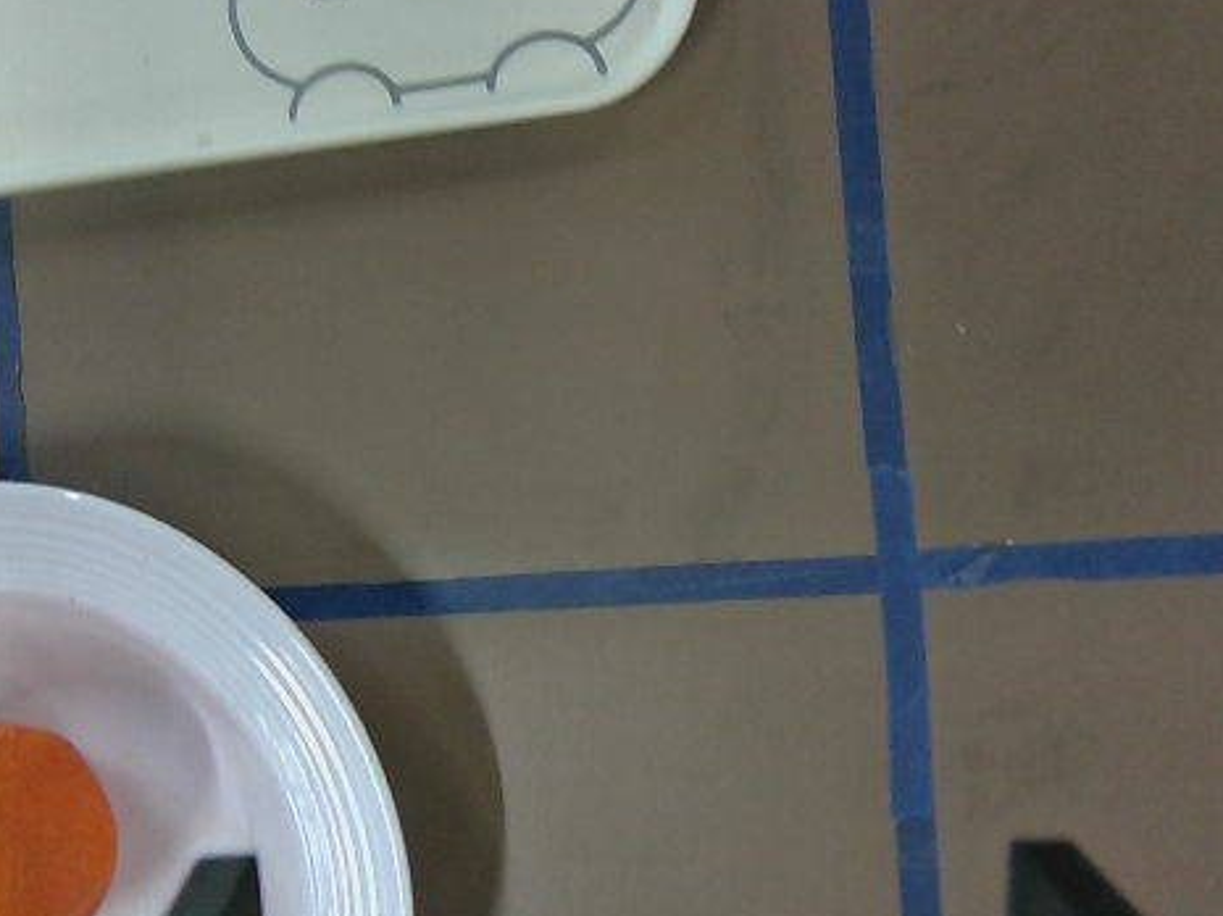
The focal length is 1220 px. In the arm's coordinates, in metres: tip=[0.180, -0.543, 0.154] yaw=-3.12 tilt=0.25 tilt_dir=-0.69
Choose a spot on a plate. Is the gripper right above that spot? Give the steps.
Plate: at (43, 606)
Spot straight below the gripper: (706, 679)
Offset right in the picture ≈ -0.176 m
Offset up in the picture ≈ 0.022 m
Picture right, in the arm's axes = (cos(yaw), sin(yaw)) = (cos(-3.12), sin(-3.12)) = (-1.000, -0.022)
Picture up, in the arm's axes = (-sin(yaw), cos(yaw)) = (0.022, -1.000)
Move = offset right · picture right + offset up · picture up = -0.176 · (-1.000, -0.022) + 0.022 · (0.022, -1.000) = (0.176, -0.018) m
New position = tip + move = (0.180, -0.543) + (0.176, -0.018) = (0.356, -0.561) m
Length of the move = √(0.176² + (-0.018)²) = 0.177 m
Lined up (within 0.02 m)? 0.177 ≥ 0.02, so no
